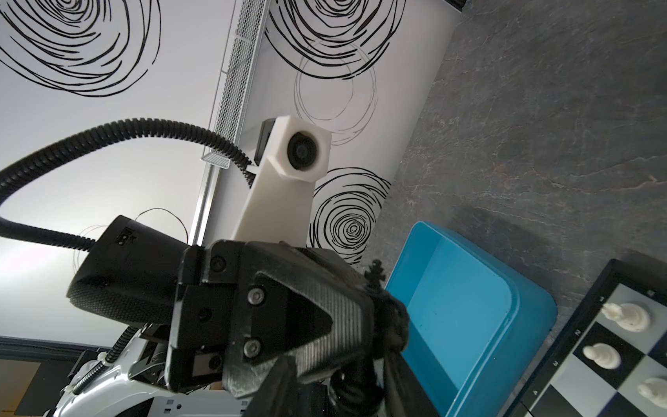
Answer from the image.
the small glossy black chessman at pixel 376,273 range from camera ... 0.09 metres
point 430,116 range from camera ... 0.54 metres
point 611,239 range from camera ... 0.22 metres
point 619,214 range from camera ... 0.22 metres
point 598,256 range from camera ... 0.23 metres
